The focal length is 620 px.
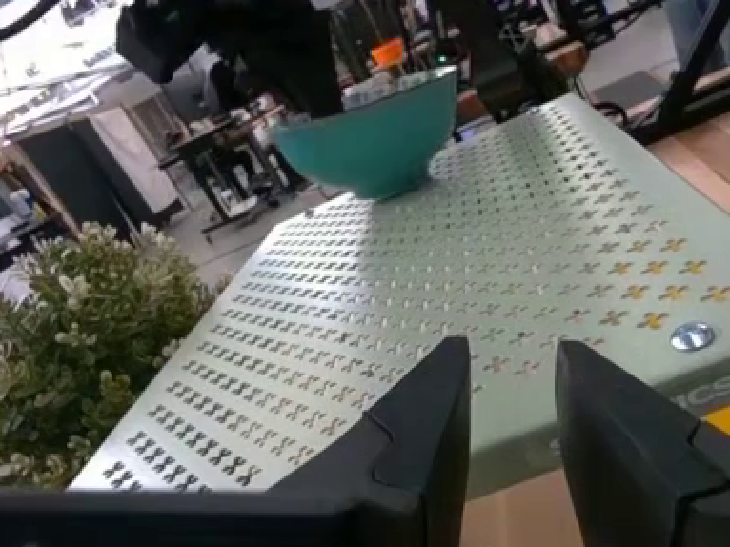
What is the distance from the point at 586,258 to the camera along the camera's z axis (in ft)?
0.524

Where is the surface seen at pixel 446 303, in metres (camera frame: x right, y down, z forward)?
(0.025, 0.009, 0.180)

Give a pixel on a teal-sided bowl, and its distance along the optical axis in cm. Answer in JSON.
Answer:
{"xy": [370, 130], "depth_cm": 31.2}

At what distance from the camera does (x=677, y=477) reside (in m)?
0.058

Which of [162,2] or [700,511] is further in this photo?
[162,2]

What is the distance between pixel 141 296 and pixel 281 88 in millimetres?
157

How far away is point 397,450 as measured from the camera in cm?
6.6

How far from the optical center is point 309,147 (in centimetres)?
31.9

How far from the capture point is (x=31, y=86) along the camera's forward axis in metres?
4.143

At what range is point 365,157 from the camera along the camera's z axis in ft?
1.047

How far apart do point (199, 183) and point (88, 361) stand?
12.849ft

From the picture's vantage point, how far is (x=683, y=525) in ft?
0.184

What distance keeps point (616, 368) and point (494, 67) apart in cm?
62.0

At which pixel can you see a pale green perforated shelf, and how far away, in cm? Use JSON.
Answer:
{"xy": [483, 279], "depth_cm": 18.2}

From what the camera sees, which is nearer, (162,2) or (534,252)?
(534,252)

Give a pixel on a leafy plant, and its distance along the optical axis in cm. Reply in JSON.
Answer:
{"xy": [27, 345], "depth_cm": 34.6}

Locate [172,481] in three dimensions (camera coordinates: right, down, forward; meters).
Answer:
(-0.052, 0.057, 0.182)

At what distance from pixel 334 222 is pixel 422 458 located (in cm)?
28.7

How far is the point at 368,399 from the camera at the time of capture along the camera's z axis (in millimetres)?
159

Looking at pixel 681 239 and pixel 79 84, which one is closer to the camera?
pixel 681 239
